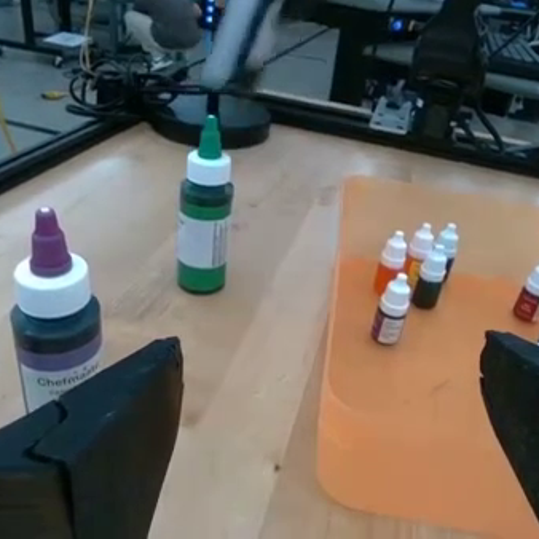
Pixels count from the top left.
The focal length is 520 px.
<question>Guess how far the purple bottle at 55,314 is from the lens. Use a full sentence.</question>
<answer>The purple bottle at 55,314 lies at roughly 20.2 cm from the camera.</answer>
<question>Guess how far the green bottle at 206,188 is from the lens. Use a full sentence.</question>
<answer>The green bottle at 206,188 lies at roughly 32.3 cm from the camera.</answer>
<question>Guess how far the orange tray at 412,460 is from the lens. Use a full sentence.</question>
<answer>The orange tray lies at roughly 21.1 cm from the camera.</answer>
<question>How far above or below the gripper's pointing line is the orange tray in the wrist camera image? Use a full sentence.</question>
<answer>Looking through the wrist camera, the vertical separation between the gripper's forward line and the orange tray is 9.5 cm down.</answer>
<question>In which lateral direction, left or right, does the purple bottle at 55,314 sit relative to the gripper? Use a full sentence.</question>
<answer>Relative to the end effector, the purple bottle at 55,314 falls on the left.</answer>
<question>How far should the hand move laterally to line up with the orange tray? Use a full sentence.</question>
<answer>To be in line with the orange tray, the fingertips should slide 4.4 cm right.</answer>
